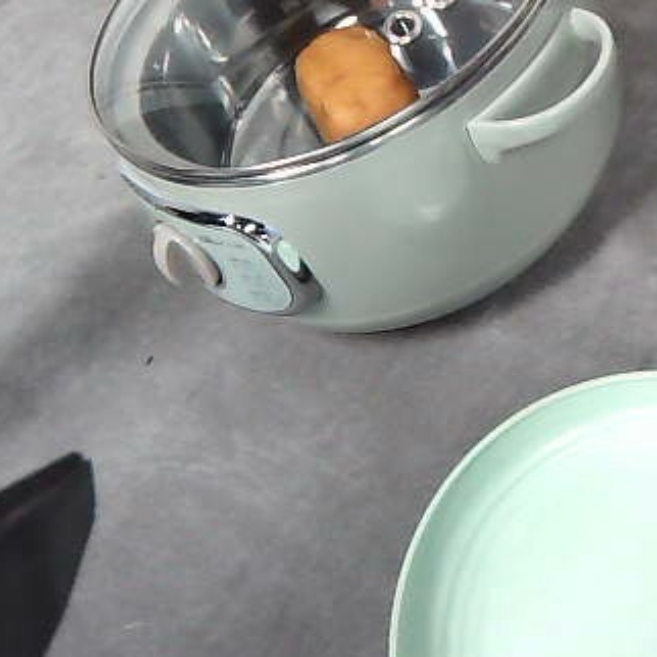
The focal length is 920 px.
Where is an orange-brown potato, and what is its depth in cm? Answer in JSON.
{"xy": [354, 82], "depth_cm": 44.4}
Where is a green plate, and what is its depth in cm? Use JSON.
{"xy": [598, 598], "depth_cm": 35.7}
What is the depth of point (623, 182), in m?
0.48
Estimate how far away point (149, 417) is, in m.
0.49
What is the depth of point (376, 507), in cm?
41.8
